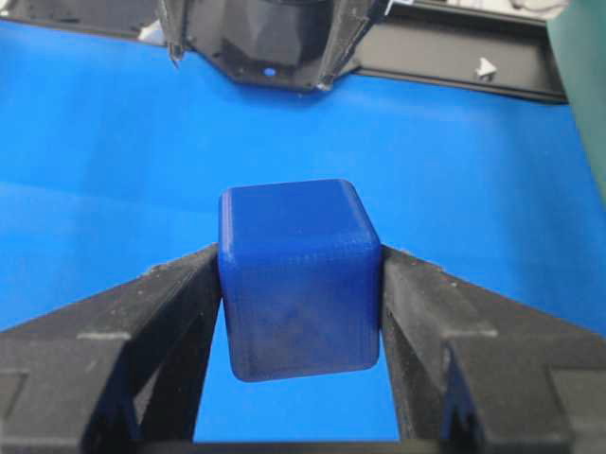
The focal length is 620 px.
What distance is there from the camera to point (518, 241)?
59.8cm

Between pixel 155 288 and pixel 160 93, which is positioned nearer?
pixel 155 288

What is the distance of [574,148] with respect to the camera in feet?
2.27

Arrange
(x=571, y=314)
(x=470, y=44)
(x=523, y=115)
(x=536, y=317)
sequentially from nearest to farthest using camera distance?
1. (x=536, y=317)
2. (x=571, y=314)
3. (x=523, y=115)
4. (x=470, y=44)

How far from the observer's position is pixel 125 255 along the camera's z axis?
51.6 centimetres

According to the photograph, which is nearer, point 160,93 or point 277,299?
point 277,299

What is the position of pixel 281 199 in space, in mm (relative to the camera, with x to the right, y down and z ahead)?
(-4, -9, 154)

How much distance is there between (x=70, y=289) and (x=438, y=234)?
33.3cm

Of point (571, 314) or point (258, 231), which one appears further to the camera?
point (571, 314)

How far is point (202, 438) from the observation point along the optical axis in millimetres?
435

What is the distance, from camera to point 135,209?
546 mm

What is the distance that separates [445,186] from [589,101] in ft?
0.74

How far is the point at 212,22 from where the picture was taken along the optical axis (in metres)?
0.70

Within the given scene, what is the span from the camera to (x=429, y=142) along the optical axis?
662mm

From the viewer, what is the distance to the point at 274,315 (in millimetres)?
140

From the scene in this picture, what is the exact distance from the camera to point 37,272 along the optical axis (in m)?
0.49

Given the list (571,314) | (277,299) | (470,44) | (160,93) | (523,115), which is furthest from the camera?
(470,44)

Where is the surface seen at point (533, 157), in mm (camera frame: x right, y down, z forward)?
(258, -85, 674)

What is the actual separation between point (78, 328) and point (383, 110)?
62.1 centimetres

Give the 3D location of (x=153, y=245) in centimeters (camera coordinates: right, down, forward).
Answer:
(-12.4, 0.9, 52.7)

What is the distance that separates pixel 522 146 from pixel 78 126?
18.47 inches

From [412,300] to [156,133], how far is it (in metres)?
0.52

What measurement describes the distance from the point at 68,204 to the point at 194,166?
120 millimetres
